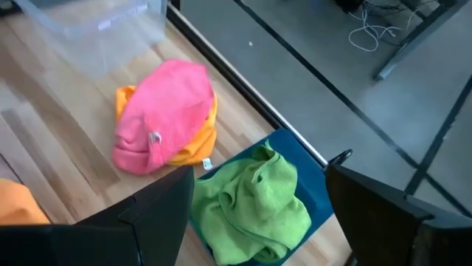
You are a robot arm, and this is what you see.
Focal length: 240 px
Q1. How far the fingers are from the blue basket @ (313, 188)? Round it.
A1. Measured at the fingertips, my distance to the blue basket @ (313, 188) is 0.41 m.

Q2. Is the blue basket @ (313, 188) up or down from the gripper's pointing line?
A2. For pointing at the blue basket @ (313, 188), the required vertical shift in the tool frame is down.

